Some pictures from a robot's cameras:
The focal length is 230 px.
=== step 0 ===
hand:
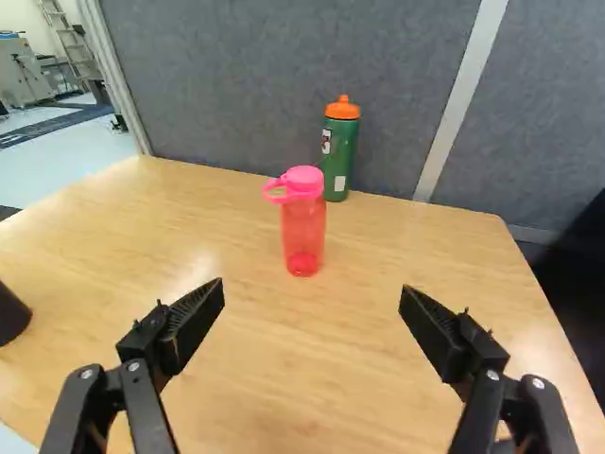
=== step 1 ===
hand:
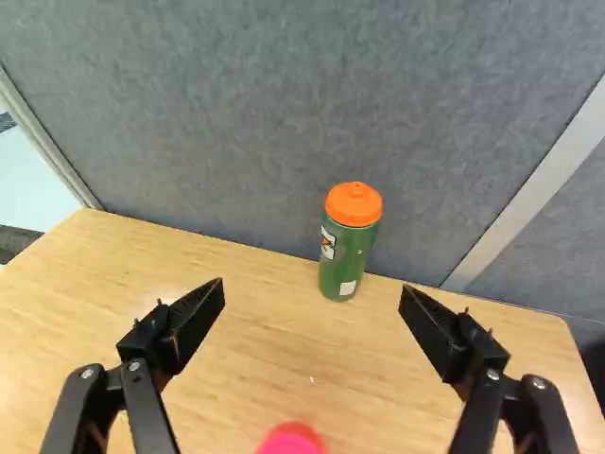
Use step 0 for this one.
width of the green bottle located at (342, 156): 71 mm.
